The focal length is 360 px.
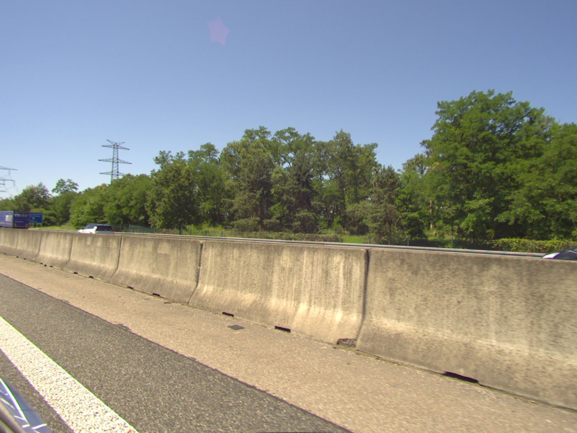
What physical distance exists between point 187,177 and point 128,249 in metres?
60.3

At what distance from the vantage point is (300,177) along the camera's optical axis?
63427 millimetres

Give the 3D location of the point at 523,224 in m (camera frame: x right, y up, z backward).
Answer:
(33.20, -1.14, -50.07)

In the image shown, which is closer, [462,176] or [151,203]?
[462,176]

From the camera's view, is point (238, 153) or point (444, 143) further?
point (238, 153)

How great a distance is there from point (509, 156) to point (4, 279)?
61.2 metres

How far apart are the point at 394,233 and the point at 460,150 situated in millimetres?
16471

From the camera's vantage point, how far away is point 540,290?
310 centimetres

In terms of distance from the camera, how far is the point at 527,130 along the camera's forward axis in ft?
177

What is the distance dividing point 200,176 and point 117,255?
7258 centimetres

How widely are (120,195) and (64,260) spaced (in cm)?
7024

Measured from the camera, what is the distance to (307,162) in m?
64.6

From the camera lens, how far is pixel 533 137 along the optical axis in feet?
171

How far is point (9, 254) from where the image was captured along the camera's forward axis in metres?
16.3

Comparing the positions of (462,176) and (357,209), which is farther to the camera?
(357,209)

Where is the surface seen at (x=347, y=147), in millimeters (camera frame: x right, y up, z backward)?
(12674, 14551, -77322)

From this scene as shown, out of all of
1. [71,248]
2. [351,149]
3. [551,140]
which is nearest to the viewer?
[71,248]

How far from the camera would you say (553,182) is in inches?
1791

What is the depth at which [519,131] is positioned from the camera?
5627 centimetres

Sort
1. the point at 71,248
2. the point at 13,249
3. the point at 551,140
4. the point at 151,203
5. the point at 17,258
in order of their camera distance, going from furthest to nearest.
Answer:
the point at 151,203 → the point at 551,140 → the point at 13,249 → the point at 17,258 → the point at 71,248

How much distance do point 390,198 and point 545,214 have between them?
2314 centimetres

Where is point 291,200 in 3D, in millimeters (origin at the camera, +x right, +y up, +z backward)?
(623, 2689, -62809)

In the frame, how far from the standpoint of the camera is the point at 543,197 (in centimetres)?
4932
